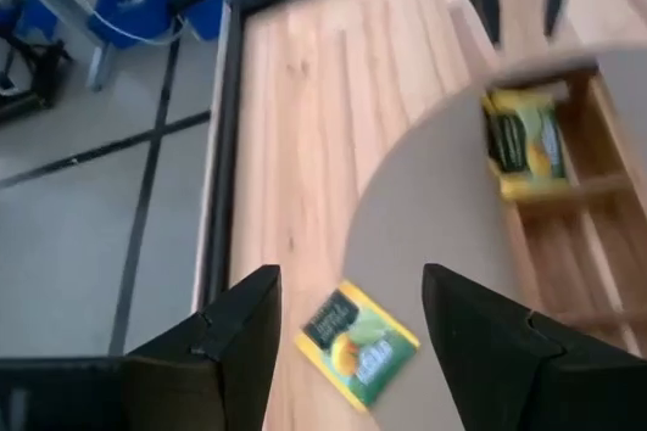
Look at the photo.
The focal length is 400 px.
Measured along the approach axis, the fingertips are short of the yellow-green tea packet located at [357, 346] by 146 millimetres.
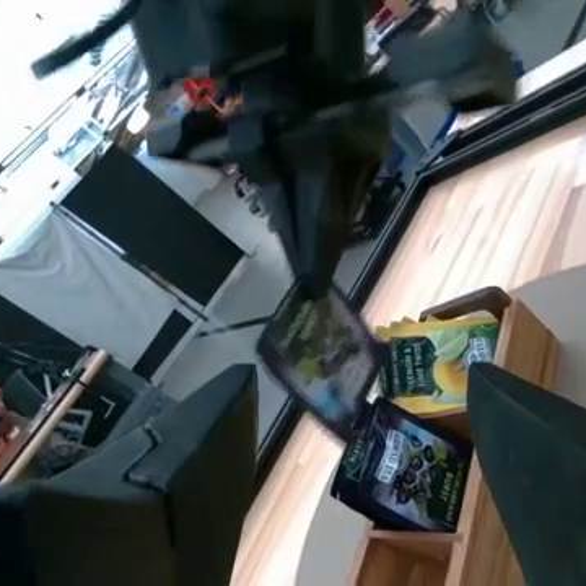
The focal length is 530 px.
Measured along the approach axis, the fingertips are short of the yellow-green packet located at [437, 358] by 218 millimetres.
